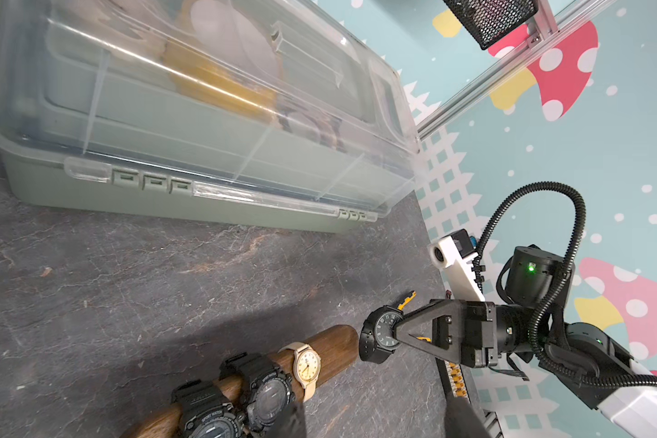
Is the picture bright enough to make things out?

Yes, the scene is evenly and brightly lit, with some glare on the clear plastic lid.

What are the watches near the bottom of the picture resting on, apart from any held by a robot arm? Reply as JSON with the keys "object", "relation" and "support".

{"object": "watches", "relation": "on", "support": "brown wooden bar"}

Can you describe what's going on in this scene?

A robot arm with a black gripper is at a black watch near the end of a wooden bar that carries several other watches. Beside it on a dark grey, stone-patterned surface is a pale green box with a clear lid. The wall behind is decorated with colourful mushrooms, white dots and a white picket fence.

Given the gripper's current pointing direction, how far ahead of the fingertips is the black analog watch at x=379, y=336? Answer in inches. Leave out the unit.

7.9

